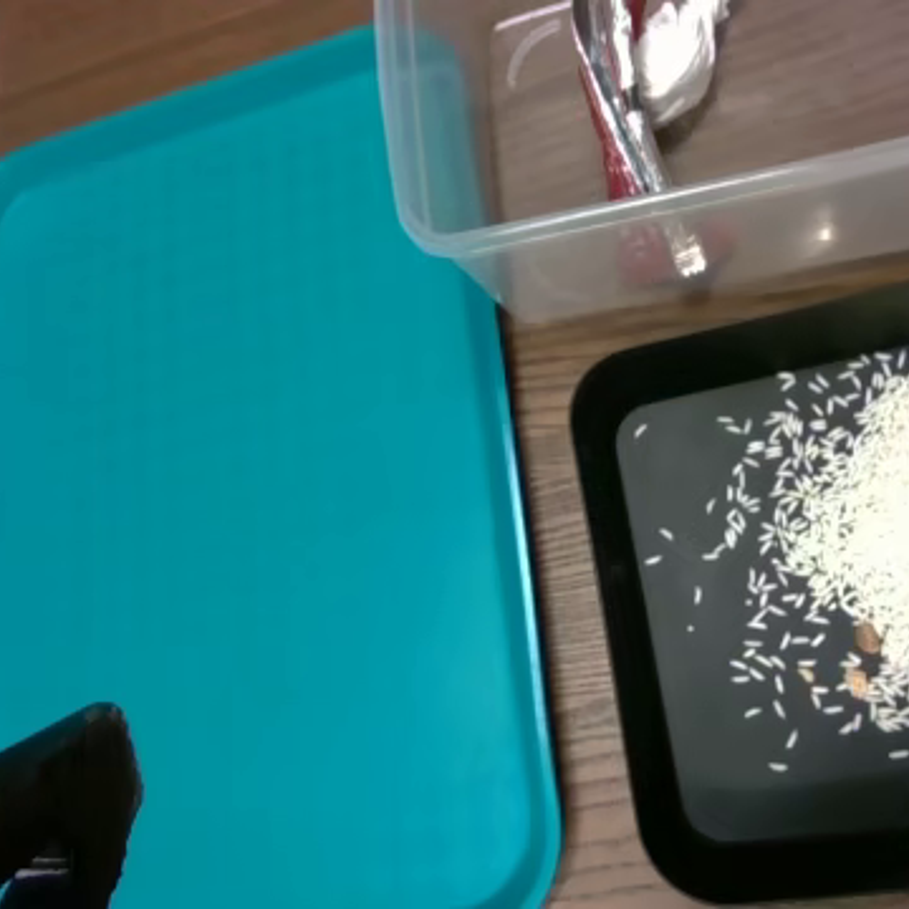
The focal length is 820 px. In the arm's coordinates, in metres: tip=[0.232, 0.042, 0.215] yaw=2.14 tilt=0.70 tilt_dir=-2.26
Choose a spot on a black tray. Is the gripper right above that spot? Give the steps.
Black tray: pixel (758, 834)
Spot straight below the gripper: (676, 678)
Offset right in the picture ≈ 0.027 m
Offset up in the picture ≈ -0.053 m
Picture right, in the arm's axes = (cos(yaw), sin(yaw)) = (cos(2.14), sin(2.14)) = (-0.539, 0.842)
Picture up, in the arm's axes = (-sin(yaw), cos(yaw)) = (-0.842, -0.539)
Move = offset right * picture right + offset up * picture up = 0.027 * (-0.539, 0.842) + (-0.053) * (-0.842, -0.539) = (0.030, 0.051) m
Target = tip + move = (0.232, 0.042) + (0.030, 0.051) = (0.262, 0.093) m
Distance to move = sqrt(0.030^2 + 0.051^2) = 0.059 m
Lined up (within 0.02 m)? 0.059 >= 0.02, so no
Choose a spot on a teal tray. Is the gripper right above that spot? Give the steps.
Teal tray: pixel (231, 559)
Spot straight below the gripper: (676, 678)
Offset right in the picture ≈ -0.197 m
Offset up in the picture ≈ 0.049 m
Picture right, in the arm's axes = (cos(yaw), sin(yaw)) = (cos(2.14), sin(2.14)) = (-0.539, 0.842)
Picture up, in the arm's axes = (-sin(yaw), cos(yaw)) = (-0.842, -0.539)
Move = offset right * picture right + offset up * picture up = -0.197 * (-0.539, 0.842) + 0.049 * (-0.842, -0.539) = (0.065, -0.192) m
Target = tip + move = (0.232, 0.042) + (0.065, -0.192) = (0.297, -0.150) m
Distance to move = sqrt(0.065^2 + (-0.192)^2) = 0.203 m
Lined up (within 0.02 m)? 0.203 >= 0.02, so no
